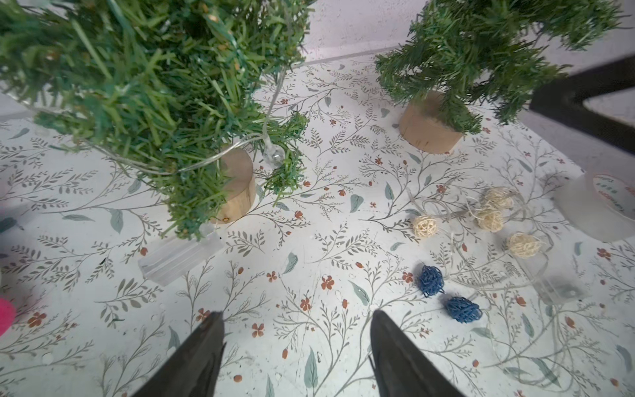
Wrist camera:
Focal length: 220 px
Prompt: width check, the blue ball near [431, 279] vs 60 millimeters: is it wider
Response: nope

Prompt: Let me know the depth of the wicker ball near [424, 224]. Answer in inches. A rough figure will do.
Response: About 12 inches from the camera.

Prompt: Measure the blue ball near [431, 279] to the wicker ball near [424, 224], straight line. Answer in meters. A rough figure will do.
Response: Estimated: 0.07 meters.

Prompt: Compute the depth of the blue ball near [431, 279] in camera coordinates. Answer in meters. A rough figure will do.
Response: About 0.27 meters.

